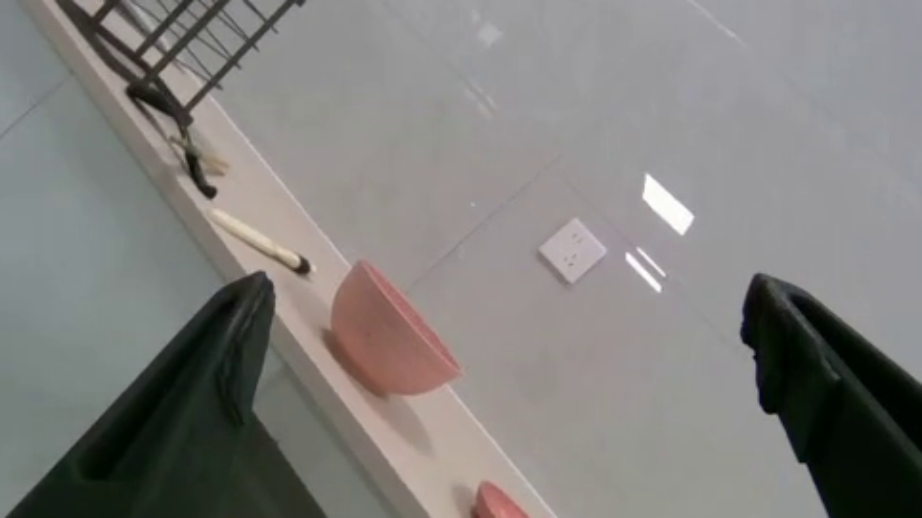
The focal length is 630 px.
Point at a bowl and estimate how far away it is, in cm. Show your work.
Position in the image: (387, 331)
Edges: (337, 287), (425, 392)
Apparent size = √((425 − 337)² + (392 − 287)²) = 137 px
Actual size ≈ 12.8 cm
Depth = focal length × actual size ÷ apparent size = 630 × 12.8 ÷ 137 = 58.9 cm
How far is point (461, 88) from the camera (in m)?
1.205
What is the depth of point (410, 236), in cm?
117.7
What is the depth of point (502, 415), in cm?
107.1
